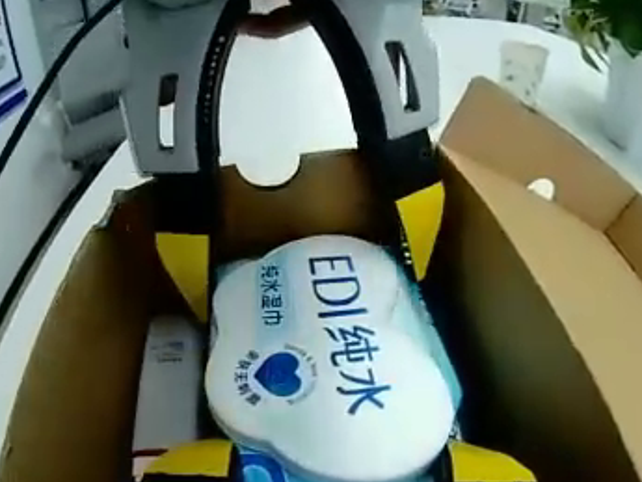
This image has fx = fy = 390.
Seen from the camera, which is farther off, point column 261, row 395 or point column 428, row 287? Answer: Point column 428, row 287
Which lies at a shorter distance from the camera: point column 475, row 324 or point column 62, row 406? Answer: Point column 62, row 406
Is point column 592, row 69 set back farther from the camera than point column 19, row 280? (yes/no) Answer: No
